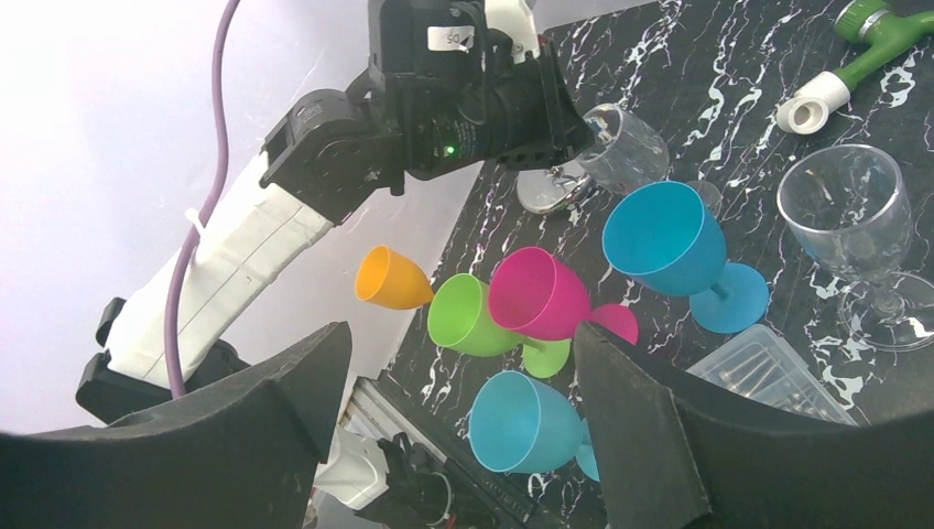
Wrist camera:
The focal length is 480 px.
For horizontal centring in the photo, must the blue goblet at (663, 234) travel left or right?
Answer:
left
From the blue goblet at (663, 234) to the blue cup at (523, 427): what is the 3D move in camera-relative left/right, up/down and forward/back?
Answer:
4.8 in left, 7.2 in down, 1.2 in forward
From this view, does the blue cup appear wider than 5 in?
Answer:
nope
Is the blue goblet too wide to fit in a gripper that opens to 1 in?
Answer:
yep
